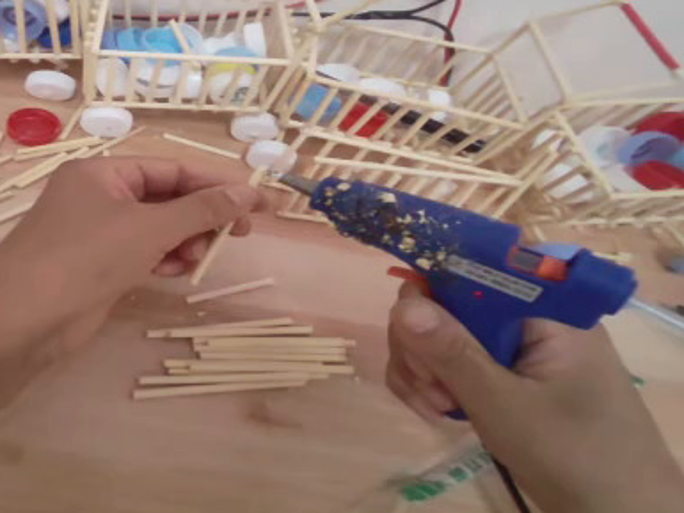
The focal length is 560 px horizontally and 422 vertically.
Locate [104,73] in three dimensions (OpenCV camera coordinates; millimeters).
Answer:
(-124, -129, 275)

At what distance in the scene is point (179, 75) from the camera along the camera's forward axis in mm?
289

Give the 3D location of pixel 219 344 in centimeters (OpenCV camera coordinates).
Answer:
(-5.9, 5.6, 29.2)

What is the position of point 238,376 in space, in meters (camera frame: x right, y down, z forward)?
(-0.050, 0.073, 0.289)

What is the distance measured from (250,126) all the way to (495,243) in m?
0.194

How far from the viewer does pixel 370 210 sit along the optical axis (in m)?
0.227

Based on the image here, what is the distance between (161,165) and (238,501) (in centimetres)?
18.1

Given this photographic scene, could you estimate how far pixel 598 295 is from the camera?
21.6 cm

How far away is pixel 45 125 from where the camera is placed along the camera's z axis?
29.4cm

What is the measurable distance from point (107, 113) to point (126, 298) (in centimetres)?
13.9

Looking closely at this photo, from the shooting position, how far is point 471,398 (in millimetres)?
242

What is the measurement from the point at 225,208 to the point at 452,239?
8.1cm

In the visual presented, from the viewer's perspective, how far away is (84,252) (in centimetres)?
17.5

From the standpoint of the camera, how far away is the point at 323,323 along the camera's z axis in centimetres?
32.7

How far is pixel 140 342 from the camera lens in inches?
10.85

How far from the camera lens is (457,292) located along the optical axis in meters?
0.237
